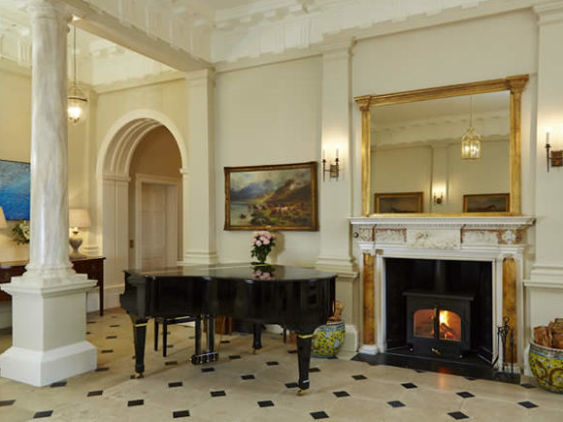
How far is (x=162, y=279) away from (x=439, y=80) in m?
3.46

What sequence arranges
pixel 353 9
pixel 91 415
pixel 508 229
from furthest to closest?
pixel 353 9 → pixel 508 229 → pixel 91 415

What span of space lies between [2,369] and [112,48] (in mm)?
4725

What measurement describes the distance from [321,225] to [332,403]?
7.32ft

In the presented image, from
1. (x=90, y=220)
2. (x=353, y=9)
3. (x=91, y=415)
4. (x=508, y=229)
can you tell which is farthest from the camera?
(x=90, y=220)

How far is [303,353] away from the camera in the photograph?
386 cm

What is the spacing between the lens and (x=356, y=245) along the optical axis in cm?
525

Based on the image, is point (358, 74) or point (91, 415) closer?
point (91, 415)

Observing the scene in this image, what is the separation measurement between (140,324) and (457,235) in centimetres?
320

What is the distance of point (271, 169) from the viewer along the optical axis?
19.5ft

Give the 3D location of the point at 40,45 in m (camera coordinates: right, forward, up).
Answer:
(-2.22, 4.35, 1.53)

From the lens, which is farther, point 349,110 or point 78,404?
point 349,110

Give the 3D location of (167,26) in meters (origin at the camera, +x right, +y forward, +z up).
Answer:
(-1.36, 5.56, 2.21)

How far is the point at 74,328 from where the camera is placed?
4.46 m

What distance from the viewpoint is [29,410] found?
142 inches

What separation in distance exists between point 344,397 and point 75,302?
266 cm

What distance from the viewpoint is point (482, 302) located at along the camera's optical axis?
15.9 feet

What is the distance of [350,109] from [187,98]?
2.66 m

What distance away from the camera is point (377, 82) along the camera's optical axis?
5.18 m

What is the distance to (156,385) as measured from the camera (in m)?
4.16

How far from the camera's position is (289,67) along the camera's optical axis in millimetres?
5844

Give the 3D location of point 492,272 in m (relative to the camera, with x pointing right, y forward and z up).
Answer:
(2.13, 4.58, -0.62)

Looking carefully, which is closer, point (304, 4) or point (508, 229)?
point (508, 229)
